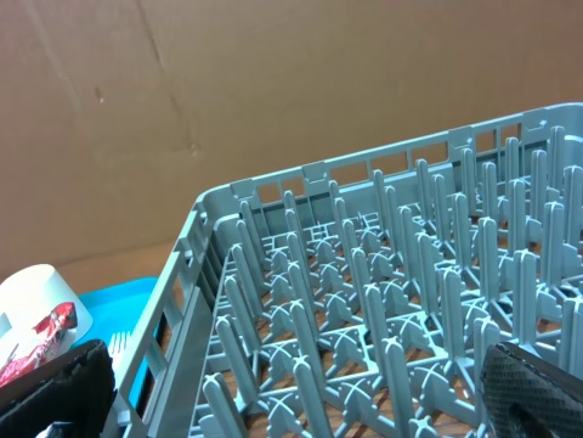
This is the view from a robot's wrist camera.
Check which of the surface at 56,232 and the surface at 570,55 is farther from the camera. Answer in a sentence. Answer: Of the surface at 56,232 and the surface at 570,55, the one sitting further away is the surface at 56,232.
what is distance of the surface at 428,383 to the camera
Answer in a sentence. Answer: The distance between the lens and the surface at 428,383 is 26.2 cm.
Which is closest to the camera between the surface at 56,404 and the surface at 100,37? Answer in a sentence. Answer: From the camera's viewpoint, the closer of the surface at 56,404 and the surface at 100,37 is the surface at 56,404.
